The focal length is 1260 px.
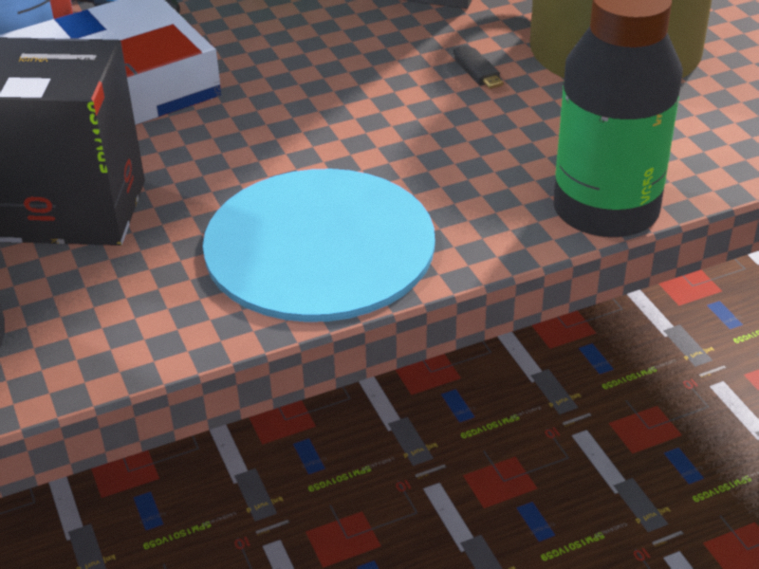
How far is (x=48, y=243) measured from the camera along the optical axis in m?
0.537

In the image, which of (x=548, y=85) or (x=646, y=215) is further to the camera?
(x=548, y=85)

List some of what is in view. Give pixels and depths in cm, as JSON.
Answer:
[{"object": "bottle", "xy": [618, 119], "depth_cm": 49.5}, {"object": "plug", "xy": [477, 66], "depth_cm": 62.7}]

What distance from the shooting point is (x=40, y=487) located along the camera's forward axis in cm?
123.6

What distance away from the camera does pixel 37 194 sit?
52.0cm

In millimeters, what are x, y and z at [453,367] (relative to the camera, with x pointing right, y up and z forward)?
(79, -89, 1351)

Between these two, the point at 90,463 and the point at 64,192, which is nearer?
the point at 90,463

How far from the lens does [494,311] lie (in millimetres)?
520

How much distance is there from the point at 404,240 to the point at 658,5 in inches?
5.45

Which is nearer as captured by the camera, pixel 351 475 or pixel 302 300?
pixel 302 300

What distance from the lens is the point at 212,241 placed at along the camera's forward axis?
1.740 ft

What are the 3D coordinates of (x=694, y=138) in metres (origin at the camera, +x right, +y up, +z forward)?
(0.146, 0.068, 0.587)

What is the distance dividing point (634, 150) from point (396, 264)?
0.106 meters

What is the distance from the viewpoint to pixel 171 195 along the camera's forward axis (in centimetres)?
56.2

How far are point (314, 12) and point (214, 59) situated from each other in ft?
0.316

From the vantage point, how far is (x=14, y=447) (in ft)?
1.499

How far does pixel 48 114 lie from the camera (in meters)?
0.493

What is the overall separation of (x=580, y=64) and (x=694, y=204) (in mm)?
94
